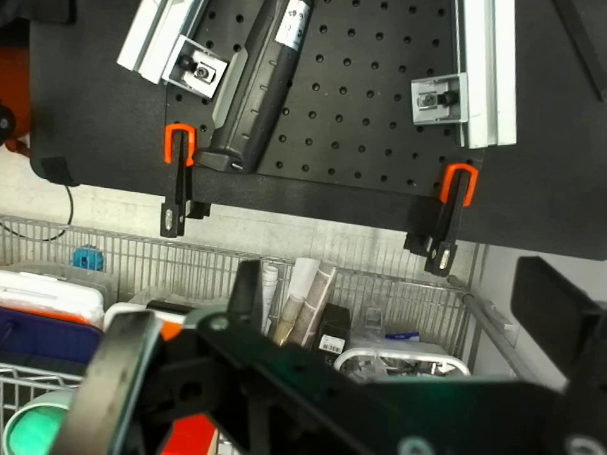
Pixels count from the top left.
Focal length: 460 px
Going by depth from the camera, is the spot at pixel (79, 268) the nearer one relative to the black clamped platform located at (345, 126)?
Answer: No
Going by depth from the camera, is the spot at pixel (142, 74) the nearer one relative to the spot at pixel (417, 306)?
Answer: Yes
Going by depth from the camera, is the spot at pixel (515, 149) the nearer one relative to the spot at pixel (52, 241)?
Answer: Yes
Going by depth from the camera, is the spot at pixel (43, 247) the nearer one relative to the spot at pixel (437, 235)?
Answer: No
